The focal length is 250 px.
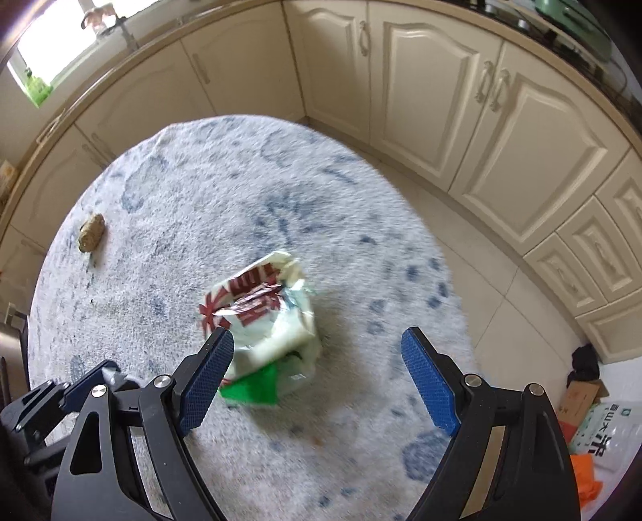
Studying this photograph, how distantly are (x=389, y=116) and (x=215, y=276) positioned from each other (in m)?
0.885

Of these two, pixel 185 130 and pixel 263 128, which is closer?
pixel 263 128

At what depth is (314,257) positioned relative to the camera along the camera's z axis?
0.145 m

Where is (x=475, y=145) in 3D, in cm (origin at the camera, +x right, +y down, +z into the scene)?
(48.9, -35.9, 58.1)

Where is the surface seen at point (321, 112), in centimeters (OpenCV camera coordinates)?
(2.8, -71.0, 101.6)

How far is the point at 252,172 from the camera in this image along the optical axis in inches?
7.04

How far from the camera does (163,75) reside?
19.81 inches

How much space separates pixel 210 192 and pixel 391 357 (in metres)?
0.172

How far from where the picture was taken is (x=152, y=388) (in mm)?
62

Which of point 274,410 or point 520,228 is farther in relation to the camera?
point 520,228

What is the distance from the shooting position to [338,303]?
0.134 m

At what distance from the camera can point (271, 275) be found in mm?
127

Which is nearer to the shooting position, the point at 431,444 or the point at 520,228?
the point at 431,444

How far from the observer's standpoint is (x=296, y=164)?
0.576 ft

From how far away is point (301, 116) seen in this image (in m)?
1.086

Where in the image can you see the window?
(44, 52)

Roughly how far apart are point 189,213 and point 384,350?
167 millimetres

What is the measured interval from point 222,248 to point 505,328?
979 mm
